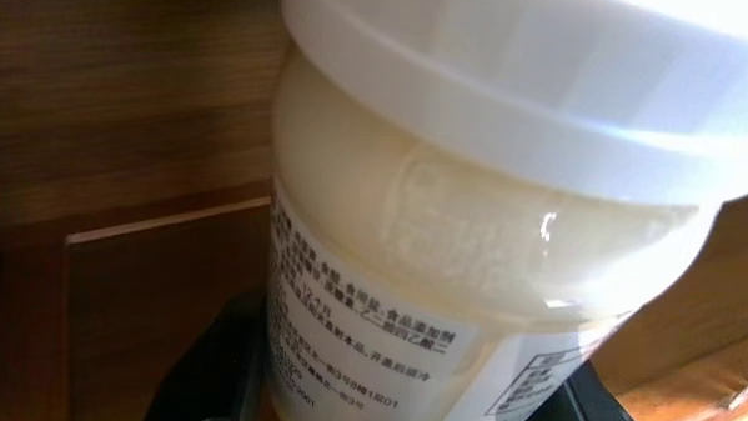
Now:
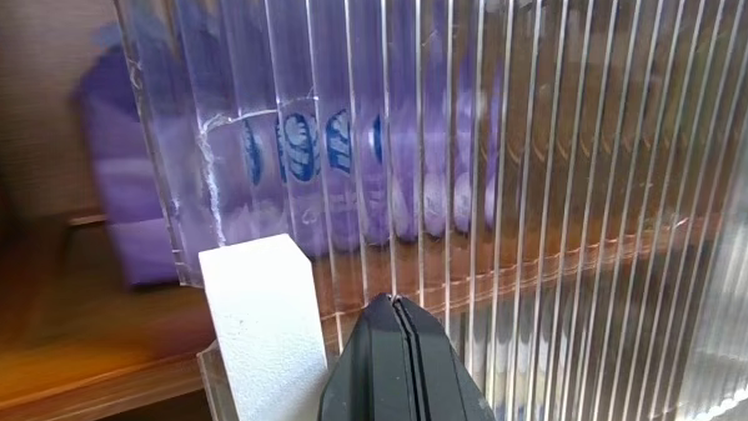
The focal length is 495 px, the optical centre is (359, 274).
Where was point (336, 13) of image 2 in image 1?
out of view
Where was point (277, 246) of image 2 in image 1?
out of view
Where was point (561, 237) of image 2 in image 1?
out of view
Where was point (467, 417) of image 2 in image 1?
on the gripper
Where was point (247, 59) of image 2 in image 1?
out of view
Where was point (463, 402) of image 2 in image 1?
on the gripper
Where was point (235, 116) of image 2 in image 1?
out of view
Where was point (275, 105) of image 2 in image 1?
out of view
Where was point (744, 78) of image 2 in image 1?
out of view
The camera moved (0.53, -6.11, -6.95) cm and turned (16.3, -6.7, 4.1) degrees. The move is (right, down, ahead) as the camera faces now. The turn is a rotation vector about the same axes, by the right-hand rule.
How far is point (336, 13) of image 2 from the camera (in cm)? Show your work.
Match in image 1: out of view, so can't triangulate
Estimated depth ≈ 11.9 cm
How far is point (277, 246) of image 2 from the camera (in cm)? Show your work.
Match in image 1: out of view, so can't triangulate
Estimated depth ≈ 9.7 cm
